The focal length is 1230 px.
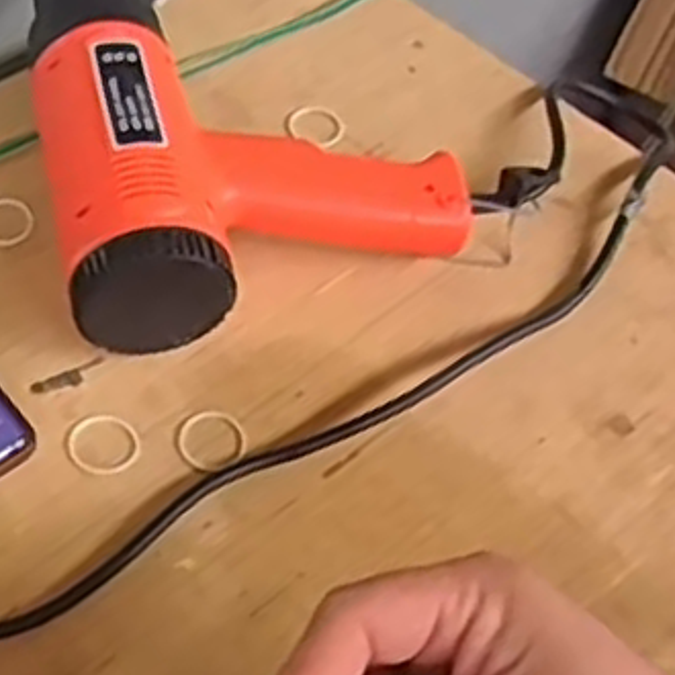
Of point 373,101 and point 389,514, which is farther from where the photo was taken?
point 373,101

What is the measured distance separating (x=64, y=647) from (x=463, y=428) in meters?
0.19

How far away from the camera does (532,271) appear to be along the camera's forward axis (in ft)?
1.95

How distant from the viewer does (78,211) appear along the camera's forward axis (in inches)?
20.03

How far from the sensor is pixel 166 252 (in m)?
0.49

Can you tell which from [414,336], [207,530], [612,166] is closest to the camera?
[207,530]

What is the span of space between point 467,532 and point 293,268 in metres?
0.15

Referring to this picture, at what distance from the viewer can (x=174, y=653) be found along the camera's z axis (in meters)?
0.46

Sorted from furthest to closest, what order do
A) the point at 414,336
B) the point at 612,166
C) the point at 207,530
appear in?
the point at 612,166 → the point at 414,336 → the point at 207,530

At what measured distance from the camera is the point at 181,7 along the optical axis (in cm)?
69.4

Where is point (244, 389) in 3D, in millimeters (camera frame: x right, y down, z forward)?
(-41, 23, 536)

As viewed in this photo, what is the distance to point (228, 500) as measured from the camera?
50.2 cm

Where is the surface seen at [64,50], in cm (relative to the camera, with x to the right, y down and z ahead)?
(-12.8, -13.5, 56.0)

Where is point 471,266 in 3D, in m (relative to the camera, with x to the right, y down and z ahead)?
(0.062, -0.034, 0.594)

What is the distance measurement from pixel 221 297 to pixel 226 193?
0.183ft

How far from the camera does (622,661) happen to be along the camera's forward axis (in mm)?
357

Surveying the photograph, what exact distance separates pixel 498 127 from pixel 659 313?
0.13 metres

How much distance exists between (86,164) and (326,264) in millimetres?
131

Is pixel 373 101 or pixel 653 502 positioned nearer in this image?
pixel 653 502

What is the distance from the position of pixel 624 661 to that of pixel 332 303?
252 millimetres

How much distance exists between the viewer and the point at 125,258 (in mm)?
492

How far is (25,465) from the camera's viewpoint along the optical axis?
49.4cm
